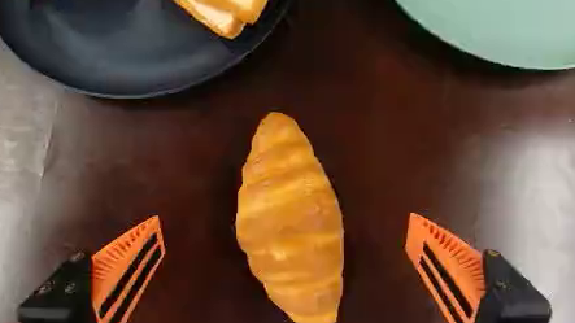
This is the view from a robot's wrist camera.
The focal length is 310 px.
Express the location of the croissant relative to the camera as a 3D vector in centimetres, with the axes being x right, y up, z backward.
0.2, -4.2, -17.9
